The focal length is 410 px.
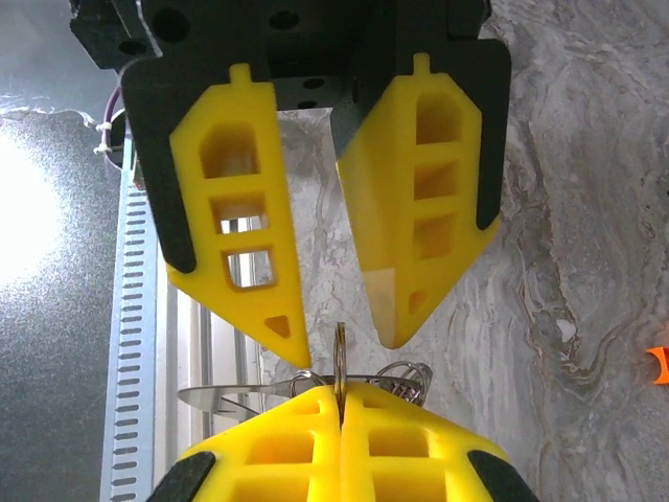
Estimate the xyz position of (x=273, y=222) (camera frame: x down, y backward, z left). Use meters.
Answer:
(-0.006, -0.082, 0.013)

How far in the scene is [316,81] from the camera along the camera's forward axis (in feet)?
0.390

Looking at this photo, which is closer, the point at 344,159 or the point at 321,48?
the point at 321,48

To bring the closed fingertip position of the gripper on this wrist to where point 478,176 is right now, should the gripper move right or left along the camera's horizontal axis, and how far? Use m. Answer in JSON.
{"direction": "right", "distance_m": 0.031}

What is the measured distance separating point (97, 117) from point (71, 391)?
0.292 meters

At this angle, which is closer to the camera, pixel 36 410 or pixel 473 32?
pixel 473 32

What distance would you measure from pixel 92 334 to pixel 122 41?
1.118 feet

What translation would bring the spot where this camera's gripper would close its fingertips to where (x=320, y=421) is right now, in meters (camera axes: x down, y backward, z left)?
(-0.005, 0.020, 0.004)

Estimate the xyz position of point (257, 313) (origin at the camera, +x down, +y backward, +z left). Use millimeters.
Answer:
(13, -86, 17)

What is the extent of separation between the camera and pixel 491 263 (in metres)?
0.413

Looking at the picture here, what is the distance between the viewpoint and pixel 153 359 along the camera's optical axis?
0.358 m

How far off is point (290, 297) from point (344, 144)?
58mm

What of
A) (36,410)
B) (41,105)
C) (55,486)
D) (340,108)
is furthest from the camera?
(41,105)

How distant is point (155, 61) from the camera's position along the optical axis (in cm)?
7.1

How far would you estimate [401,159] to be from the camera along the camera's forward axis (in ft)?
0.280

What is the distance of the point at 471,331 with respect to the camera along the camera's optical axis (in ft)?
1.262

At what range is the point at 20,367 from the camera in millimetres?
349

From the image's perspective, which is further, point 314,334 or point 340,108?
point 314,334

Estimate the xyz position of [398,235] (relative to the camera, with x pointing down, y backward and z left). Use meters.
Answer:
(-0.003, -0.090, -0.014)

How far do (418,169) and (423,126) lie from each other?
0.011 m

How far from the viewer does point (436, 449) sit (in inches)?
2.56

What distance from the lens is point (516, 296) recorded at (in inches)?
15.76

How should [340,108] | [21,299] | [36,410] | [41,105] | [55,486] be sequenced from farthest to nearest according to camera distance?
1. [41,105]
2. [21,299]
3. [36,410]
4. [55,486]
5. [340,108]

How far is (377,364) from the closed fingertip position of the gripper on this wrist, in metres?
0.284

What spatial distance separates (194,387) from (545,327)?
1.075ft

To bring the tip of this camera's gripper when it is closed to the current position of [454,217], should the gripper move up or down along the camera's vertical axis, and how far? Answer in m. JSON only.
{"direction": "up", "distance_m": 0.043}

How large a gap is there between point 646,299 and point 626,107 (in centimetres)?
25.6
